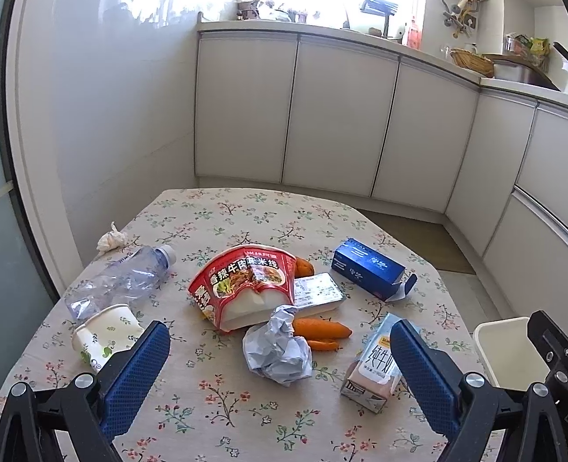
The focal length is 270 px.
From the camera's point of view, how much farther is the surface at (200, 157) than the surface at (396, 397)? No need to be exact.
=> I'd say 896 mm.
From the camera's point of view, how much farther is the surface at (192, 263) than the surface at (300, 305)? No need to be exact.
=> I'd say 70 mm.
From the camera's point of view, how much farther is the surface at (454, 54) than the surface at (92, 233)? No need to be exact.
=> I'd say 361 mm.
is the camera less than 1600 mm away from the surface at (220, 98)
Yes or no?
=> Yes.
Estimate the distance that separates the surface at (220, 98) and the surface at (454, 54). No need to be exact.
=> I get 1105 mm.
